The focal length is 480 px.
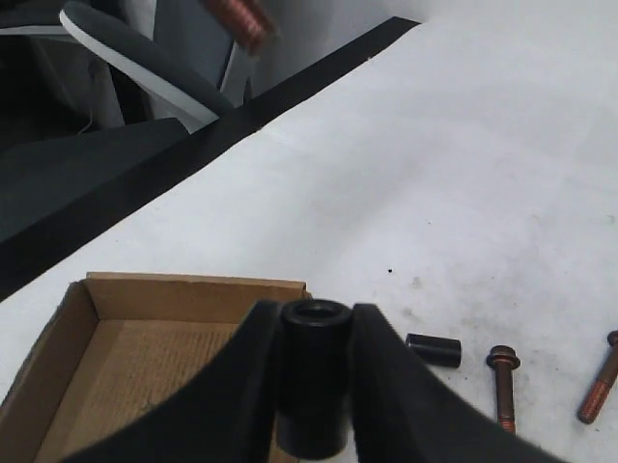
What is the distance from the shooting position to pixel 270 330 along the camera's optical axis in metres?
0.099

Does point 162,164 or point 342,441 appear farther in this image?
point 162,164

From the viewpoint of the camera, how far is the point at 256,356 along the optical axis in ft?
0.291

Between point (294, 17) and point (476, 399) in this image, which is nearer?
point (476, 399)

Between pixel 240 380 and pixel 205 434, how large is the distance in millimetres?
17

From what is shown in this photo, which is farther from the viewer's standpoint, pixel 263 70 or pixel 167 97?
pixel 263 70

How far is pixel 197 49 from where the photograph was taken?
702 mm

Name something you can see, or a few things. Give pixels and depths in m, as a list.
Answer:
- black sleeve (314, 387): 0.106 m
- loose sleeve (434, 348): 0.301 m
- bolt (502, 381): 0.286 m
- cardboard box (146, 300): 0.317 m

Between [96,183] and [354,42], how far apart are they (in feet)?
1.702

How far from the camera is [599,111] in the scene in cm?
52.0

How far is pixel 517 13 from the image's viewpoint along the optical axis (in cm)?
63.8

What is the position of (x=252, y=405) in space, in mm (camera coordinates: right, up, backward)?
(-9, -30, -75)

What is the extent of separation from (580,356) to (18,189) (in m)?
0.895

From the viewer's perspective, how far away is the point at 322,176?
0.449 meters

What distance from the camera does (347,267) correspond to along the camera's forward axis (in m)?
0.365

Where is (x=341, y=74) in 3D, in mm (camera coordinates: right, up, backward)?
(40, 171, -600)

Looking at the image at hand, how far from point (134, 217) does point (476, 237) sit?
28.6 centimetres

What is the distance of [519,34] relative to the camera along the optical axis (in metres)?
0.649
